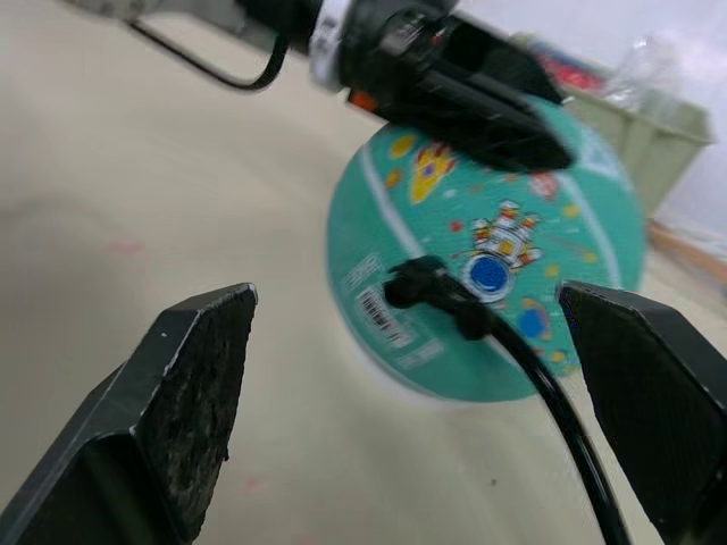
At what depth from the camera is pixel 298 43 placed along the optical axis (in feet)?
0.66

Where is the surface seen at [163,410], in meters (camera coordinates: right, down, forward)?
(-0.027, 0.020, 0.060)

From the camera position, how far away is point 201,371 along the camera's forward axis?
0.07 m

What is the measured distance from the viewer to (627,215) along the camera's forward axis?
20.2cm

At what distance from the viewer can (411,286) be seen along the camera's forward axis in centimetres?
17.7

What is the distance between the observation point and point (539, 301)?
0.19m

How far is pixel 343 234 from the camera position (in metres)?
0.23

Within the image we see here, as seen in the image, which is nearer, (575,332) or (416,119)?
(575,332)

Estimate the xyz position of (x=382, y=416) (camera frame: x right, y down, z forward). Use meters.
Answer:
(0.012, 0.087, 0.259)

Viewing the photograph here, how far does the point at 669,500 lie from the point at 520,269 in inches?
5.07

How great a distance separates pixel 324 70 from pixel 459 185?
8.2cm

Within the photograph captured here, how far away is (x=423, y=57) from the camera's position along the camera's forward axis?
0.17m

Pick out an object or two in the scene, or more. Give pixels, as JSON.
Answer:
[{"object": "needle", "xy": [423, 286]}]

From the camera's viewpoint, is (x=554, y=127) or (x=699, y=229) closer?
(x=554, y=127)

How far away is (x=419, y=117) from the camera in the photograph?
0.613ft

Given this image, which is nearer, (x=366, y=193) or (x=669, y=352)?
(x=669, y=352)

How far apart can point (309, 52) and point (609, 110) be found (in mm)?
403

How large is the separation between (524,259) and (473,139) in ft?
0.18
